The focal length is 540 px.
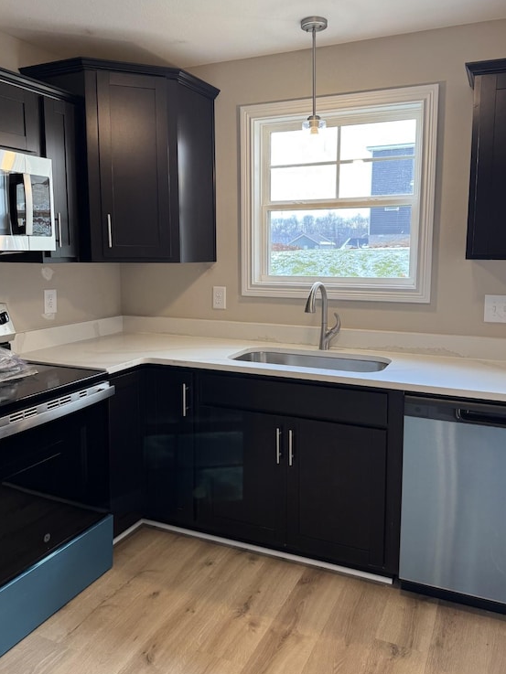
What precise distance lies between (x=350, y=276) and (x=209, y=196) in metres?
0.89

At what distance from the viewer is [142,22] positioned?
92.5 inches

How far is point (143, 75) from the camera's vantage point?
2.54m

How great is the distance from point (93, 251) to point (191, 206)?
553mm

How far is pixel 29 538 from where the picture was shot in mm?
2005

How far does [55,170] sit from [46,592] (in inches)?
68.5

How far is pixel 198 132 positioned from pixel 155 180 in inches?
15.5

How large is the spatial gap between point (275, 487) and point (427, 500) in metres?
0.65

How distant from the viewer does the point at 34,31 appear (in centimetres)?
246

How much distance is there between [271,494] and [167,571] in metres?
0.55

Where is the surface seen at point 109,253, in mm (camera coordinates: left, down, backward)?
(704, -409, -2647)

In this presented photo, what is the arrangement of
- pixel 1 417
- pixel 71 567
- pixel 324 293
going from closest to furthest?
pixel 1 417
pixel 71 567
pixel 324 293

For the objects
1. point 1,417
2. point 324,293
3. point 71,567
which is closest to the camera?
point 1,417

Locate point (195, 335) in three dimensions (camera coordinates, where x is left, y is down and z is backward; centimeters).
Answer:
(33, -1, -314)

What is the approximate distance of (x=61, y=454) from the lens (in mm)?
2146

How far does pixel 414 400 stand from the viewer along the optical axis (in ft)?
6.86

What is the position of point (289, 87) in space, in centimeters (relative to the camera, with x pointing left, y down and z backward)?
(-19, -129, -274)

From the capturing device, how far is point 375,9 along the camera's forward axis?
2.23 m

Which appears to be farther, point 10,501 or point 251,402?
point 251,402

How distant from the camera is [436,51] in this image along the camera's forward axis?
2.43m

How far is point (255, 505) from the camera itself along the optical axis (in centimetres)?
248

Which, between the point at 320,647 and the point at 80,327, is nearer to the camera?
the point at 320,647
